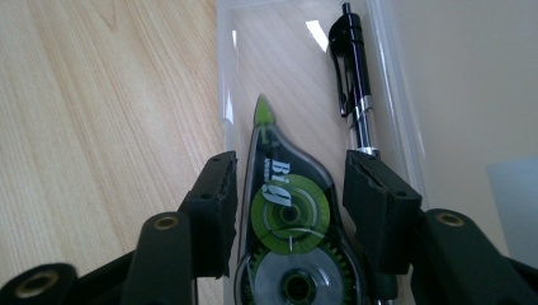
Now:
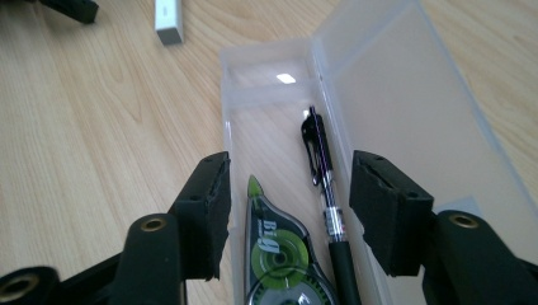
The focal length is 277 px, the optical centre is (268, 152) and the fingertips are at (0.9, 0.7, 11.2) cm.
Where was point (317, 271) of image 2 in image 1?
[342, 236]
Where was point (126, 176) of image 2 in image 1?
[97, 98]
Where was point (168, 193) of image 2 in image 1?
[147, 121]
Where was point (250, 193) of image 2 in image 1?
[257, 121]
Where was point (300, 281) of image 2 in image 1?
[315, 246]
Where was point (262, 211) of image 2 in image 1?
[271, 147]
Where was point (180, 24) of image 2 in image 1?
out of view
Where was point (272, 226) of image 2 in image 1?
[283, 169]
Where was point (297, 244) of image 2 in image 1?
[316, 197]
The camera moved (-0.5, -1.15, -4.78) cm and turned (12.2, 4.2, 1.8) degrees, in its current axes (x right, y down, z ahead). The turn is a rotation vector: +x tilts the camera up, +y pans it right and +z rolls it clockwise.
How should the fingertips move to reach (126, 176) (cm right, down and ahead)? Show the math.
Same point in image 1: (97, 98)
Lens distortion: small
Without the rotation = (97, 98) rotated by (-12.2, -4.2, -1.8) degrees = (70, 162)
Parallax in x = 70 − 126 = -56 px
Pixels from centre = 70 − 268 = -198 px
Depth = (focal length × move right − pixels from centre × move ahead) ÷ parallax = (277 × (-0.5) − (-198) × (-4.78)) ÷ (-56) = (-138.5 − 946.44) ÷ (-56) = -1084.94 ÷ (-56) = 19.4 cm
Right of the camera = (x − centre x) × depth ÷ focal length = (126 − 268) × 19.4 ÷ 277 = -9.9 cm
Down from the camera = (y − centre y) × depth ÷ focal length = (176 − 152) × 19.4 ÷ 277 = 1.7 cm
Offset = (right, down, depth) − fingertips = (-9.9, 1.7, 19.4) − (0.9, 0.7, 11.2) = (-10.8, 1.0, 8.2) cm
Between the fingers? no
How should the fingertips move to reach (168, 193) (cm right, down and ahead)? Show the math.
Same point in image 1: (147, 121)
Lens distortion: small
Without the rotation = (147, 121) rotated by (-12.2, -4.2, -1.8) degrees = (122, 184)
Parallax in x = 122 − 168 = -46 px
Pixels from centre = 122 − 268 = -146 px
Depth = (focal length × move right − pixels from centre × move ahead) ÷ parallax = (277 × (-0.5) − (-146) × (-4.78)) ÷ (-46) = (-138.5 − 697.88) ÷ (-46) = -836.38 ÷ (-46) = 18.2 cm
Right of the camera = (x − centre x) × depth ÷ focal length = (168 − 268) × 18.2 ÷ 277 = -6.6 cm
Down from the camera = (y − centre y) × depth ÷ focal length = (193 − 152) × 18.2 ÷ 277 = 2.7 cm
Offset = (right, down, depth) − fingertips = (-6.6, 2.7, 18.2) − (0.9, 0.7, 11.2) = (-7.5, 2.0, 7.0) cm
Between the fingers? no
